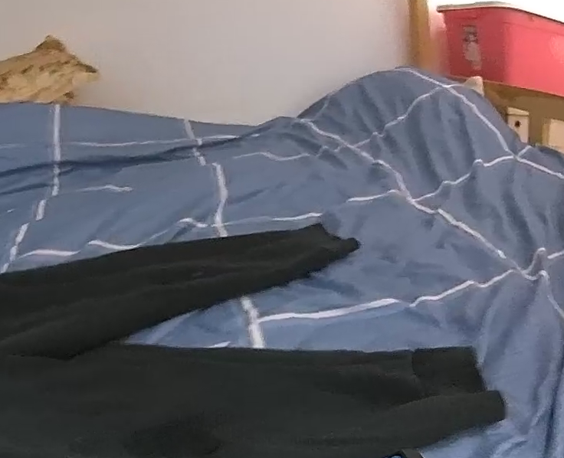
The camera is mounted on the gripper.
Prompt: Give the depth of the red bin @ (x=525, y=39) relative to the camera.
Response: 117.1cm

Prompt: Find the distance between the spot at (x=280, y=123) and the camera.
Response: 131.0cm

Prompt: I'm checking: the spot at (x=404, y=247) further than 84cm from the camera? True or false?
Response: false

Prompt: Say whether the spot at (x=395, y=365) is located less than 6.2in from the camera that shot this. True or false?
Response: false

